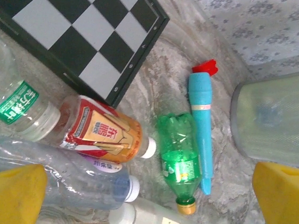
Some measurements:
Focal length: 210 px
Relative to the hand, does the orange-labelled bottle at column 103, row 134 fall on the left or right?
Measured against the claw, the orange-labelled bottle at column 103, row 134 lies left.
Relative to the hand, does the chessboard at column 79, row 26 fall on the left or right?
Measured against the claw, the chessboard at column 79, row 26 lies left.
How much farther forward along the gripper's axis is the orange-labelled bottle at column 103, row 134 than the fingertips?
Along the tool axis, the orange-labelled bottle at column 103, row 134 sits beyond the tool tip by 0.112 m.
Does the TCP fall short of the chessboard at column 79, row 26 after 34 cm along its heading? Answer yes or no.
No.
